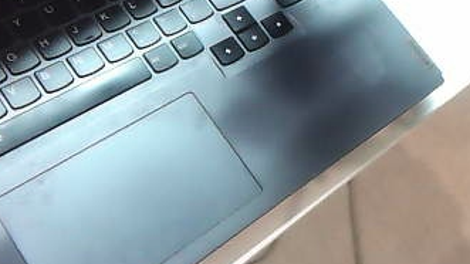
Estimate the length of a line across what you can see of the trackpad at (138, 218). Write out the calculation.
Real size ≈ 7.4 cm
Endpoints: (91, 147), (165, 259)
Apparent size = √((165 − 91)² + (259 − 147)²) = 134 px
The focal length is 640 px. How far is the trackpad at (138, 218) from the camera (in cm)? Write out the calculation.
Distance = focal length × real size ÷ apparent size = 640 × 7.4 ÷ 134 = 35.3 cm
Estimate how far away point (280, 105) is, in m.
0.406
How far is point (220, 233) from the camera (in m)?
0.358
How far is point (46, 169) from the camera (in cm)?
34.5
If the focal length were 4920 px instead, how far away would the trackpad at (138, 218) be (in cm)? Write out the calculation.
Distance = focal length × real size ÷ apparent size = 4920 × 7.4 ÷ 134 = 271.7 cm
